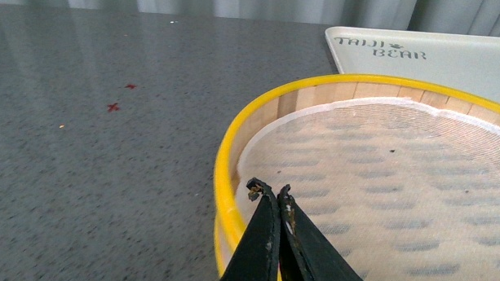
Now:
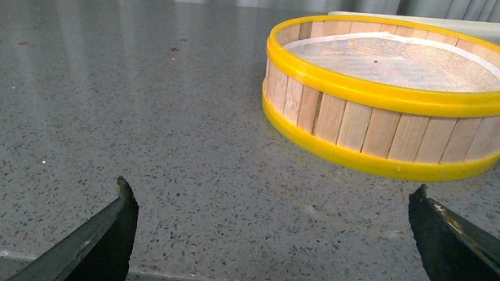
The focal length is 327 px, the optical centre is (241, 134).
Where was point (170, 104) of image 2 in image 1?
[68, 249]
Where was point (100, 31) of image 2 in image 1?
[26, 70]
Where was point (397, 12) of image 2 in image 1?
[410, 22]
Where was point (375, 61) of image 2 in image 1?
[392, 150]
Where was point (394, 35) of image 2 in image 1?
[419, 103]
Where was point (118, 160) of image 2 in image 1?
out of view
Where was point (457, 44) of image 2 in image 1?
out of view
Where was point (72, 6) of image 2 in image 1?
[9, 22]
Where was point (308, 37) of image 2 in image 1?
[293, 109]
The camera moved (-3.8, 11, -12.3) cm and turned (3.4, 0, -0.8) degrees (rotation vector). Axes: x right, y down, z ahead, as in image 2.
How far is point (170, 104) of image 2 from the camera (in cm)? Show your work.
Match in image 1: (68, 249)
Lens distortion: small
Corrected for the turn = (68, 249) rotated by (-3.4, 0, 0.8) degrees = (62, 269)
Disparity in y = 269 - 104 = 165 px
Pixels from centre = 269 - 134 = 135 px
Depth = (focal length * move down - pixels from centre * move ahead) / disparity = (327 * 11 - 135 * (-12.3)) / 165 = (3597 - (-1660.5)) / 165 = 5257.5 / 165 = 31.9 cm
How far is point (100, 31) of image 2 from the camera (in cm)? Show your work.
Match in image 1: (26, 70)
Lens distortion: small
Corrected for the turn = (26, 70) rotated by (-3.4, 0, 0.8) degrees = (29, 87)
Disparity in x = 29 - 100 = -71 px
Pixels from centre = 29 - 241 = -212 px
Depth = (focal length * move right - pixels from centre * move ahead) / disparity = (327 * (-3.8) - (-212) * (-12.3)) / (-71) = (-1242.6 - 2607.6) / (-71) = -3850.2 / (-71) = 54.2 cm
